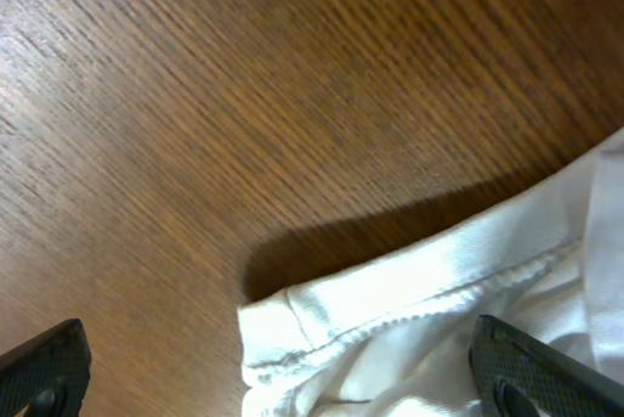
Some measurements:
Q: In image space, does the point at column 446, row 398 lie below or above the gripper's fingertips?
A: Below.
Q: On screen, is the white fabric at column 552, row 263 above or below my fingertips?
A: Above.
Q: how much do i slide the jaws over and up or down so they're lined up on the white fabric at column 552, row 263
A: Right 6.1 centimetres, then up 2.1 centimetres.
